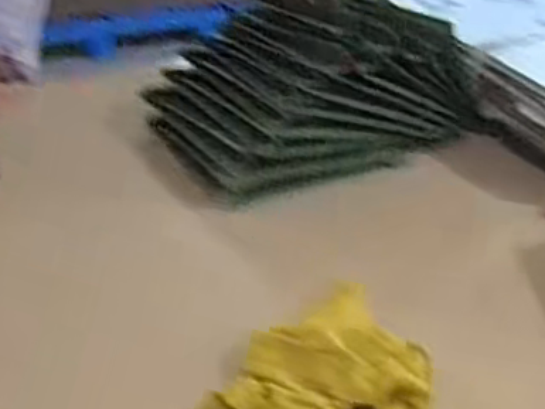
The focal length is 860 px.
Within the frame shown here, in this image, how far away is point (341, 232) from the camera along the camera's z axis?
1005 millimetres

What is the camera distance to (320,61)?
3.441 ft

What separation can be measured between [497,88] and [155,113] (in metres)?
0.468

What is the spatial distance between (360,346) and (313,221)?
1.053 feet

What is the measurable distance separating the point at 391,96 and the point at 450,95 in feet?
0.335

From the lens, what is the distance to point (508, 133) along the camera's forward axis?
1185mm

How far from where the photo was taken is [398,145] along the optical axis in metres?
1.126

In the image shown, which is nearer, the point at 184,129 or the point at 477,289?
the point at 477,289

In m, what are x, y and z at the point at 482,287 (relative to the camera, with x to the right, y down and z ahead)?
(0.233, 0.093, 0.946)

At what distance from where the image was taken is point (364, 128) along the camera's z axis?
1.090m

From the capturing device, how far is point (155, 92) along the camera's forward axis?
1167 millimetres

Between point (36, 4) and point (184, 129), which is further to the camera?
point (36, 4)

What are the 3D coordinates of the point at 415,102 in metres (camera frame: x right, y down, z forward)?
(0.189, -0.135, 1.125)

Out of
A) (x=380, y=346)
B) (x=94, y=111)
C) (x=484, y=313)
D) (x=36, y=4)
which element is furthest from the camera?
(x=36, y=4)

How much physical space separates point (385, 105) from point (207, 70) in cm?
24.4

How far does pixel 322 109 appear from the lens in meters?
1.050

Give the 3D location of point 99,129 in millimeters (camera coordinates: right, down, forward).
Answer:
(-225, -99, 1144)

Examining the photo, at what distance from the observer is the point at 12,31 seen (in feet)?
4.381

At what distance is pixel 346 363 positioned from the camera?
0.706 m

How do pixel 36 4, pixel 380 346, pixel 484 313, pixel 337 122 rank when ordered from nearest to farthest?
pixel 380 346
pixel 484 313
pixel 337 122
pixel 36 4

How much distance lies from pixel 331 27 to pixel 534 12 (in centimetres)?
41.9

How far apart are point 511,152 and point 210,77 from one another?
1.402 ft

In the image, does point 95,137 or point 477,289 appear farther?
point 95,137
